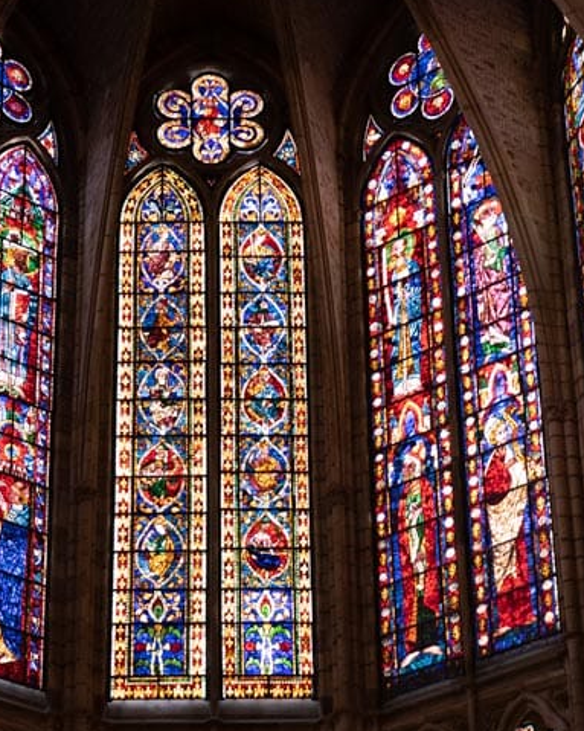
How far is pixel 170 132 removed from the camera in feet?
89.7

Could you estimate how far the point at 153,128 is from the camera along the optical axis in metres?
27.3

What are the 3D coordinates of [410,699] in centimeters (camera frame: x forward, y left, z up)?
(2352, -110, -309)

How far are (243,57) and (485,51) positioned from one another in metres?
3.34

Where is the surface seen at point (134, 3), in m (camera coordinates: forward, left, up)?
(26.46, 1.63, 3.75)

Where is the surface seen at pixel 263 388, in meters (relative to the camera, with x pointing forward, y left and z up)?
(25.81, 0.29, -0.23)

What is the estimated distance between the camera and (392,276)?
2604 centimetres

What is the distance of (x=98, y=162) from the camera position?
87.3 feet

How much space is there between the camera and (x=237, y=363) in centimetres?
2594

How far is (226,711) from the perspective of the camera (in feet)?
78.4

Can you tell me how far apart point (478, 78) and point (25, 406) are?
5542 mm

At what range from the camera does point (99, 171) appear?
86.9 ft

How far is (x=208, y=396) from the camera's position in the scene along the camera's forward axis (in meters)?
25.7

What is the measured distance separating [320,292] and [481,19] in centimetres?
317

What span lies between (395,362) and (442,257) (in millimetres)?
1187

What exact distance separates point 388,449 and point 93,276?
354 centimetres

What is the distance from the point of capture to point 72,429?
25226 millimetres

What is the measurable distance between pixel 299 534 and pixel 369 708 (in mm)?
2172
